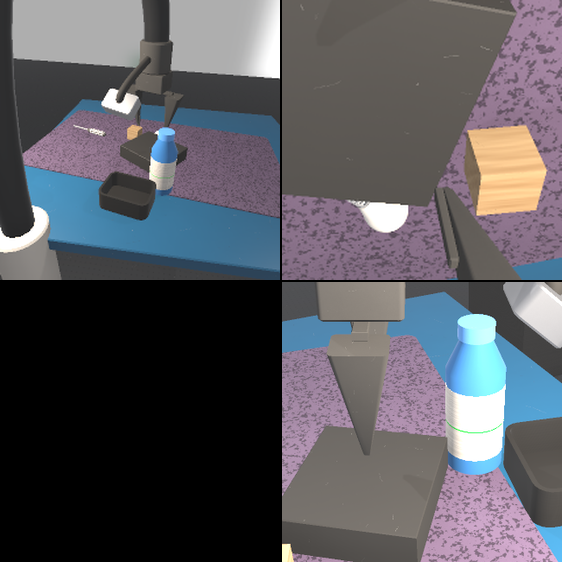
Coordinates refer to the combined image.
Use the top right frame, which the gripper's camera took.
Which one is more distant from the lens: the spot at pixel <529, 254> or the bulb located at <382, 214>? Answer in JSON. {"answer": "spot at pixel <529, 254>"}
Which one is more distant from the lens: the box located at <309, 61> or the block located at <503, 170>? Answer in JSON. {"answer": "block"}
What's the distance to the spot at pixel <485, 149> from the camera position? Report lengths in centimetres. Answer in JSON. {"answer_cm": 23.0}
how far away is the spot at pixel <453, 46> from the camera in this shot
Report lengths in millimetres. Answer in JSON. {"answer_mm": 160}
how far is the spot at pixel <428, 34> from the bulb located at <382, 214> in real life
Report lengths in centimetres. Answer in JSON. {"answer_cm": 12.1}
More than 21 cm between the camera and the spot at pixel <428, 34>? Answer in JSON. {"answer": false}
